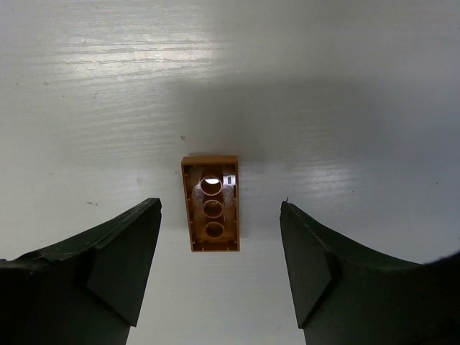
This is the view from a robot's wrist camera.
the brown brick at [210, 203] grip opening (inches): 1.2
